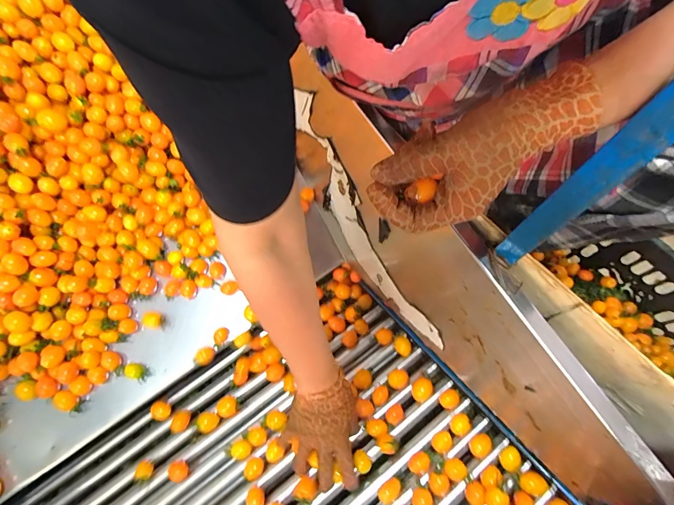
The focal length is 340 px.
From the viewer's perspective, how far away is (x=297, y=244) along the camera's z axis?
0.304 metres

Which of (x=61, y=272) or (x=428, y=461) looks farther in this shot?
(x=61, y=272)

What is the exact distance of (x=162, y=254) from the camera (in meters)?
0.551

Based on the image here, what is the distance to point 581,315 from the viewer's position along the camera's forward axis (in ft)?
1.153

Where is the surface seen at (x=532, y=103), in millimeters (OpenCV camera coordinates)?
(117, -89, 206)

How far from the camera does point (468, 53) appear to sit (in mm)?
229

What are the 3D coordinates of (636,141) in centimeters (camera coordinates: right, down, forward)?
(17.8, -6.6, 20.4)

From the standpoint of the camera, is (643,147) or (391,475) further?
(391,475)

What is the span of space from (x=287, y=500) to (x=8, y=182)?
0.563 meters

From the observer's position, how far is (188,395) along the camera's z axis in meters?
0.548

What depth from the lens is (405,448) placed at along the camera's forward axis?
0.447 meters

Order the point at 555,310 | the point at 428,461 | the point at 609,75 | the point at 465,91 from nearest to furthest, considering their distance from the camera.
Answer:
1. the point at 609,75
2. the point at 465,91
3. the point at 555,310
4. the point at 428,461

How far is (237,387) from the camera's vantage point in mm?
531

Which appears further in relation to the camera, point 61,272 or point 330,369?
point 61,272

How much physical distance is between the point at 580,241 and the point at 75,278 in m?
0.665

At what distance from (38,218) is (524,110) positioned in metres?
0.598

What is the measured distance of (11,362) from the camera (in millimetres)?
460

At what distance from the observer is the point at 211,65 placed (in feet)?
0.503

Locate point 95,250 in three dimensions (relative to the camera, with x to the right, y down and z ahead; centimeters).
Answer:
(-37.4, -0.2, 52.5)

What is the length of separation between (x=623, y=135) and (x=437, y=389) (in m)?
0.386

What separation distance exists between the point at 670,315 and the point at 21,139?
1.143 meters

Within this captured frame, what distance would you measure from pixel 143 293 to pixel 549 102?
552 mm

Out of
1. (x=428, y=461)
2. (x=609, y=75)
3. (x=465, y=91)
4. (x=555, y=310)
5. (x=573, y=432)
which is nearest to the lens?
(x=609, y=75)
